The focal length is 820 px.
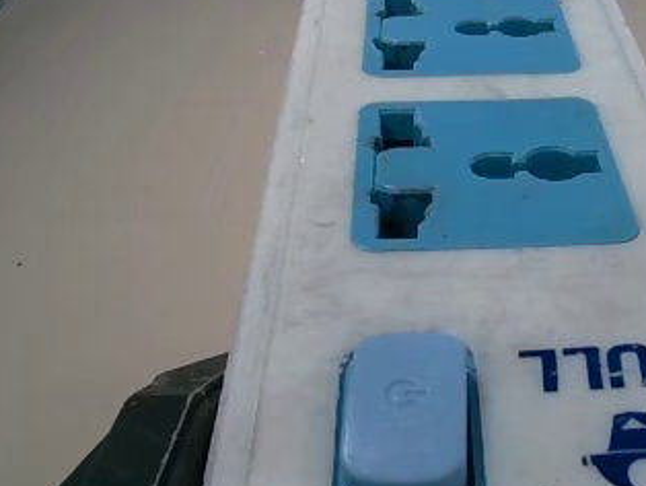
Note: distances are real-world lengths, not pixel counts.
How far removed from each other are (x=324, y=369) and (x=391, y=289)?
12mm

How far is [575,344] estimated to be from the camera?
7.2cm

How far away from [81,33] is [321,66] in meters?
0.137

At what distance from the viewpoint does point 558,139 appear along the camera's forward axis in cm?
9.9

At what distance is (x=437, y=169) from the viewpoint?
0.096 metres

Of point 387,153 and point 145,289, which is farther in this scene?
point 145,289

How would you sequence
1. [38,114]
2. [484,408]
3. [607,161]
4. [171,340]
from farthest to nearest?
[38,114] → [171,340] → [607,161] → [484,408]

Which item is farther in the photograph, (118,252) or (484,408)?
(118,252)

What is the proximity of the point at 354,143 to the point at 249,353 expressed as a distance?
36 mm

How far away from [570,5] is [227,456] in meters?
0.097

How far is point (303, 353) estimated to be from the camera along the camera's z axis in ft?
0.246

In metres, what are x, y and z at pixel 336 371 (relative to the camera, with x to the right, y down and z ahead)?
(0.001, 0.012, 0.073)

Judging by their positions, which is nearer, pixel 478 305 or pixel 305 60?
pixel 478 305

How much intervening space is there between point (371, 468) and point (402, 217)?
0.128 feet

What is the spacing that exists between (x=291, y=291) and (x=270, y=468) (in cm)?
2.0

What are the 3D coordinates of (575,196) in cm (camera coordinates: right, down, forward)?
(2.8, -0.5, 9.0)

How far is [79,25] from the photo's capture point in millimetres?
239

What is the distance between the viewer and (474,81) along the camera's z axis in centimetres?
11.2

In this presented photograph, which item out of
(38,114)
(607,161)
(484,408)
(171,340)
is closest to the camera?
(484,408)

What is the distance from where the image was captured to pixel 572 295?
0.251 ft

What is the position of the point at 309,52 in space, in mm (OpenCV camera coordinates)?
(-2, -28, 122)

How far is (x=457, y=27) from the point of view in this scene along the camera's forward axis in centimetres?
12.7

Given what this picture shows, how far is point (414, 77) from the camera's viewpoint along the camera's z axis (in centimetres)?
11.5
